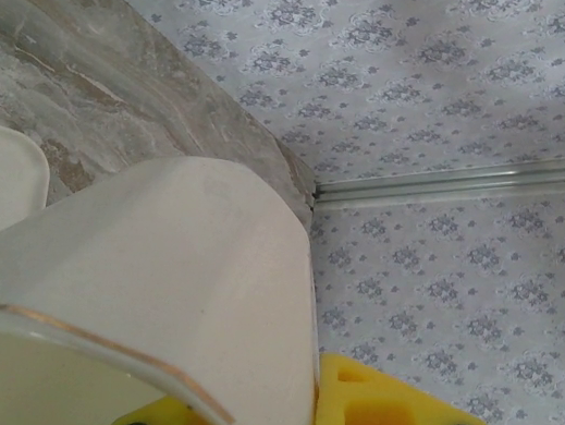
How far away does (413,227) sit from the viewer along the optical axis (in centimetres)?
77.7

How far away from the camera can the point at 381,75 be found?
0.533 metres

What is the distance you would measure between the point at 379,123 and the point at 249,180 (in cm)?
56.4

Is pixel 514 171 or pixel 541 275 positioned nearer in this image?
pixel 541 275

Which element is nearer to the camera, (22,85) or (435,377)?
(22,85)

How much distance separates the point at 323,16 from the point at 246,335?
0.455m

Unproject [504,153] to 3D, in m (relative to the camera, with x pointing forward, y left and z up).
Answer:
(0.663, -0.349, 0.093)

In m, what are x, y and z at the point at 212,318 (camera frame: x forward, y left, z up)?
(0.065, 0.011, -0.016)

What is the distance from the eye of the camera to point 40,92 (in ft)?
1.272

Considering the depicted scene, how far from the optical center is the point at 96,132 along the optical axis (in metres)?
0.433

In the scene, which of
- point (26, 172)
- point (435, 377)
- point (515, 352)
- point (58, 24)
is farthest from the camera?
point (435, 377)

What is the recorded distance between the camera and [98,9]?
443 millimetres

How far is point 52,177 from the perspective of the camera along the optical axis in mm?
392

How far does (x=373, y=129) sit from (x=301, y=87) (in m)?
0.141

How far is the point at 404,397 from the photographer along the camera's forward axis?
0.069m

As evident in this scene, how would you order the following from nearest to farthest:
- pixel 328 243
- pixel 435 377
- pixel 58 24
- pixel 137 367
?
pixel 137 367
pixel 58 24
pixel 435 377
pixel 328 243

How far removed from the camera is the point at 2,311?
5.1cm

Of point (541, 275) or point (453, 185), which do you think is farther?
point (453, 185)

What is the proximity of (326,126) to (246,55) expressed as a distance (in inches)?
7.34

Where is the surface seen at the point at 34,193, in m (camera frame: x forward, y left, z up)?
(0.371, 0.214, 0.016)

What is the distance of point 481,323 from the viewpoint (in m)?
0.663

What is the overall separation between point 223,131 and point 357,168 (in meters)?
0.289

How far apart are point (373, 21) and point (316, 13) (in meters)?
0.062
